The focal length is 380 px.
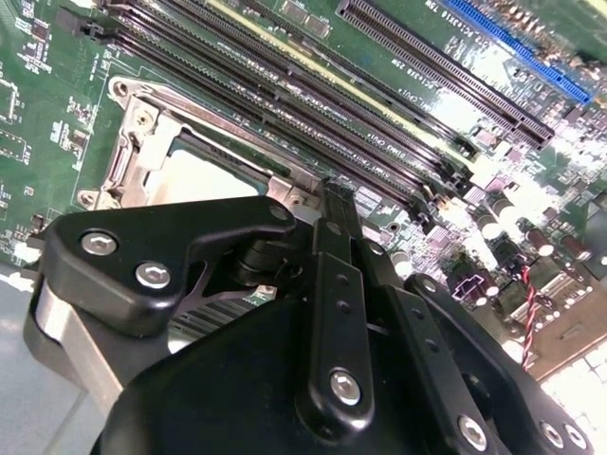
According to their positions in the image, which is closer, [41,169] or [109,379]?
[109,379]

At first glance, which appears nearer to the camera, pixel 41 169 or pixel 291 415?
pixel 291 415

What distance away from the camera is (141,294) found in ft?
0.226

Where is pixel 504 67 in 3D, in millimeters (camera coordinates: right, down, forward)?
(72, -56, 132)

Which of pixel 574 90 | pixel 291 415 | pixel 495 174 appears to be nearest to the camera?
pixel 291 415

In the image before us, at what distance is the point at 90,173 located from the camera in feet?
0.539

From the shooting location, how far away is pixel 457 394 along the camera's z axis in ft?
0.239

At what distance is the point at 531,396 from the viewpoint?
87 mm

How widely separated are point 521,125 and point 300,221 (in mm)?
87

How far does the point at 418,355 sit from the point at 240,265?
0.057 meters

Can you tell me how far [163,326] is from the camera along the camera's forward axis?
0.074 m

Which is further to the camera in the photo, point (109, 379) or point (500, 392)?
point (500, 392)

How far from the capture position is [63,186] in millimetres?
168

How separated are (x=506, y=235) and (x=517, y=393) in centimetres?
9.8

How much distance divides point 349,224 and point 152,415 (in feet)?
0.333

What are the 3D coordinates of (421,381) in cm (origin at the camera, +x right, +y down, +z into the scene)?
(2.4, 3.1, 7.4)

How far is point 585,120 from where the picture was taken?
0.140 metres

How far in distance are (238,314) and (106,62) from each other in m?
0.131

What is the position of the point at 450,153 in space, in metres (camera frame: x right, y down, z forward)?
(0.057, -0.028, 0.145)

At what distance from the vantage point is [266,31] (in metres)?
0.129

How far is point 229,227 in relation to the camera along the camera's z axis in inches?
3.92

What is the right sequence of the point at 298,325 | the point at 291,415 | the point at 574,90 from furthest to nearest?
1. the point at 574,90
2. the point at 298,325
3. the point at 291,415
